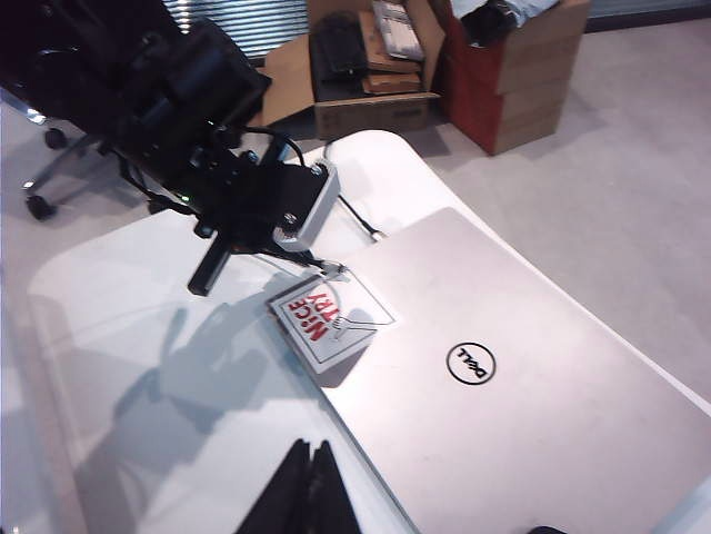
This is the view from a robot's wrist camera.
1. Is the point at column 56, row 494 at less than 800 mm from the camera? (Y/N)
Y.
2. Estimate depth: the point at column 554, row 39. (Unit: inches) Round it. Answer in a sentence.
In camera coordinates, the point at column 554, row 39 has a depth of 60 in.
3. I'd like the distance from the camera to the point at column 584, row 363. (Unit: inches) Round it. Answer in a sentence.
Seen from the camera, the point at column 584, row 363 lies at a depth of 16 in.
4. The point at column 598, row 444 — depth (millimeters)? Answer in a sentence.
From the viewpoint of this photo, the point at column 598, row 444 is 369 mm away.
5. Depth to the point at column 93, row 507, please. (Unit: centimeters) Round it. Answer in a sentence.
Looking through the camera, the point at column 93, row 507 is about 37 cm away.
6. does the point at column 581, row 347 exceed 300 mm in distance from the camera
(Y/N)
Y.
